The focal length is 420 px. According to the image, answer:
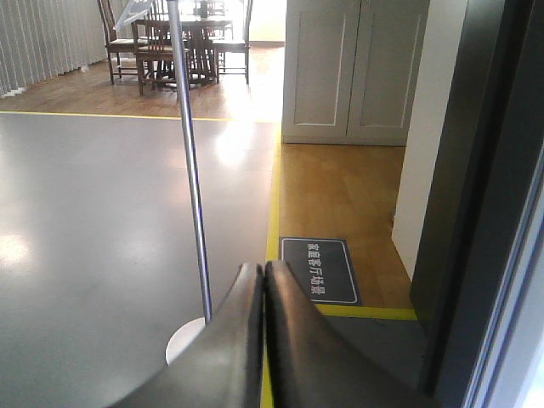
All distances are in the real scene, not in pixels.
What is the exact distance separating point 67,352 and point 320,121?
2208mm

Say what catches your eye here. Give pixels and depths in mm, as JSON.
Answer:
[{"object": "dark mat", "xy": [320, 270], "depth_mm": 1658}]

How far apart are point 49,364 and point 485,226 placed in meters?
1.285

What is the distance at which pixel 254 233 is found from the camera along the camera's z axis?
1913 mm

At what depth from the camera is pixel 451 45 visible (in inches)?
50.47

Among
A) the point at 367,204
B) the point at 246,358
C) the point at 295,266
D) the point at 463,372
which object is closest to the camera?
the point at 246,358

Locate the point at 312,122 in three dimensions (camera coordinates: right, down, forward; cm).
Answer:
(36.3, -45.4, 300.2)

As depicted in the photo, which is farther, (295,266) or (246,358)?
(295,266)

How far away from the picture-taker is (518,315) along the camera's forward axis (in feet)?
1.320

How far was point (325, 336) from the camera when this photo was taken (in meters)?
0.078

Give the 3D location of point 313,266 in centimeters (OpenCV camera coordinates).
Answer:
(20.7, 32.5, 168.2)

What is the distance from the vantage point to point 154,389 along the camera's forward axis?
6.1 cm

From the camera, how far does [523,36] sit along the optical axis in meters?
0.346

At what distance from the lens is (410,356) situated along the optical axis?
1272 millimetres

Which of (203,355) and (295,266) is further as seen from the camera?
(295,266)

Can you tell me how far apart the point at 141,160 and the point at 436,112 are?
6.196 ft

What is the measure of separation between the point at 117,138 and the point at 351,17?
184.2 centimetres

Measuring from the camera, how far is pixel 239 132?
3.283 m
